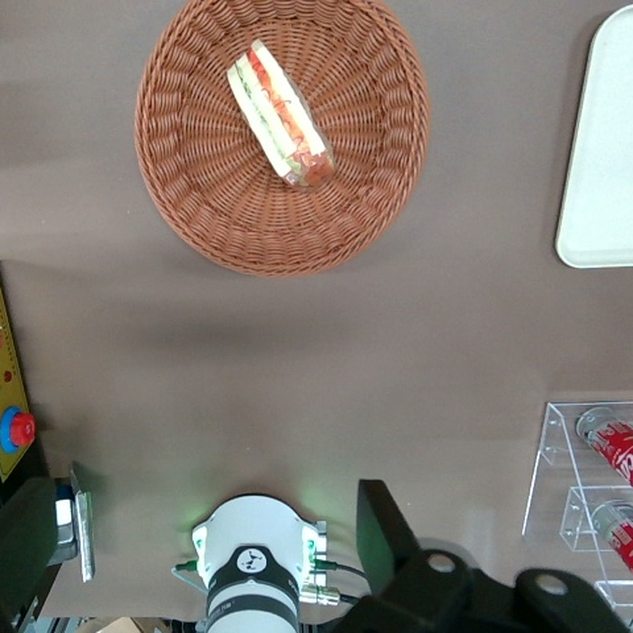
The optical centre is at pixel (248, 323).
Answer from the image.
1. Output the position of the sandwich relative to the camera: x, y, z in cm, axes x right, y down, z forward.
(2.7, -19.1, 46.3)
